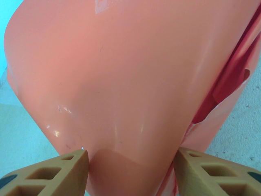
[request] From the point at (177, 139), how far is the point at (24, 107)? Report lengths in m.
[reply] 0.140 m
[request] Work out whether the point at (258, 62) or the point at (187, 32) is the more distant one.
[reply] The point at (258, 62)
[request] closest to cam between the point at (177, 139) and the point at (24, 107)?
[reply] The point at (177, 139)
